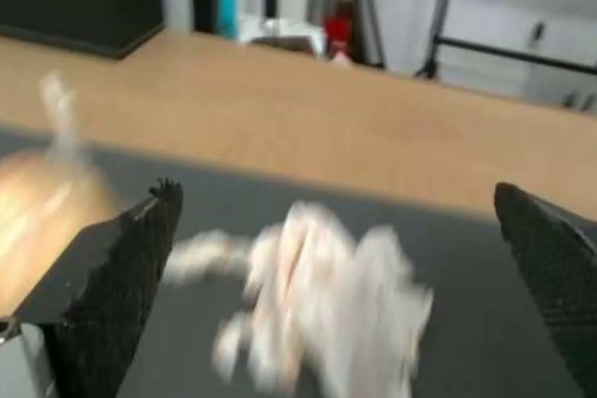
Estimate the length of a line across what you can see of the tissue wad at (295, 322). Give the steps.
Actual size ≈ 11.8 cm
Endpoints: (273, 393), (331, 212)
Size in pixels = √((331 - 273)² + (393 - 212)²) = 190 px
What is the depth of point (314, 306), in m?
0.193
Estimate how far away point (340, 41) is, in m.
2.354
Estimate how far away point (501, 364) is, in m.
0.211
